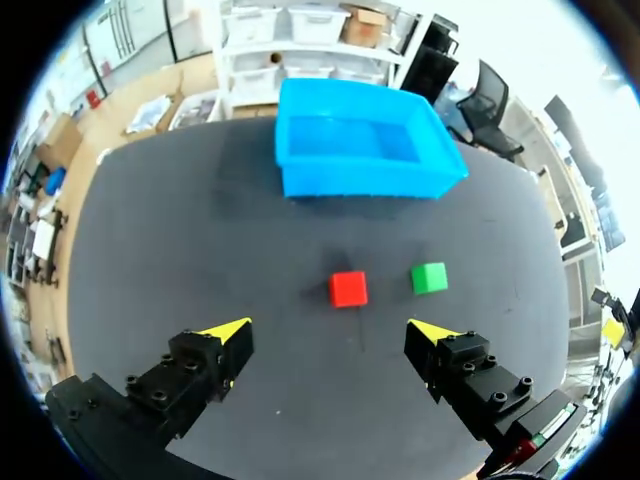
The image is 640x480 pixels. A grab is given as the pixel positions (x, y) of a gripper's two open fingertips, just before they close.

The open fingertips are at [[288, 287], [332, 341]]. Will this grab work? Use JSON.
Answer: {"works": false, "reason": "misses"}

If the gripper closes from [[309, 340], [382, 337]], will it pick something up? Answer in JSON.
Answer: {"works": false, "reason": "misses"}

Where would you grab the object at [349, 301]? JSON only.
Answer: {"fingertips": [[318, 292], [368, 290]]}

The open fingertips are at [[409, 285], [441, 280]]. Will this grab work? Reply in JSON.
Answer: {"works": true}

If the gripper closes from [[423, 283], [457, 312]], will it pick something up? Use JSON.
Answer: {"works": false, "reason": "finger_hits_object"}

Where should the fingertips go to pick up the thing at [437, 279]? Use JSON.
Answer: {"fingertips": [[406, 260], [444, 292]]}

